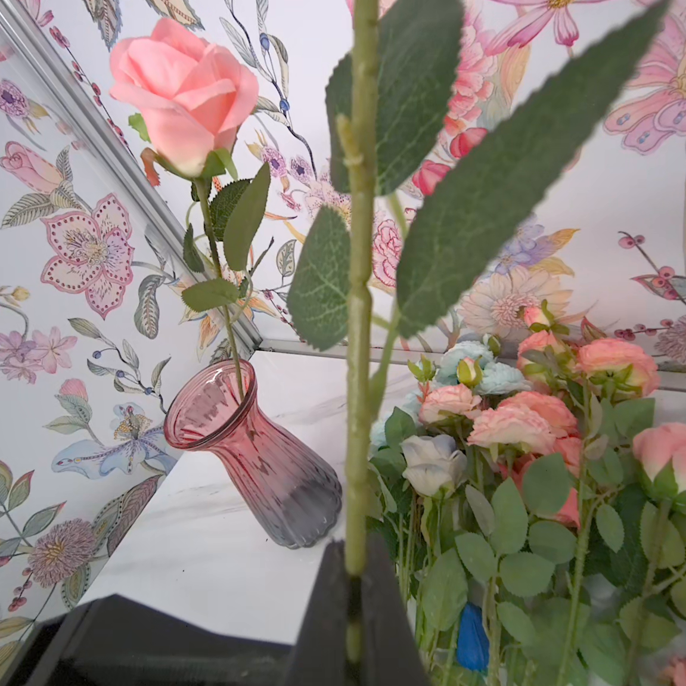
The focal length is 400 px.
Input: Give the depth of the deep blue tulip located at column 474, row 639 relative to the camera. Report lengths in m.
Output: 0.318 m
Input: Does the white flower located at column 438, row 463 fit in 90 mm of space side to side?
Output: yes
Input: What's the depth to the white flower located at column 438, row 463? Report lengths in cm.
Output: 36.9 cm
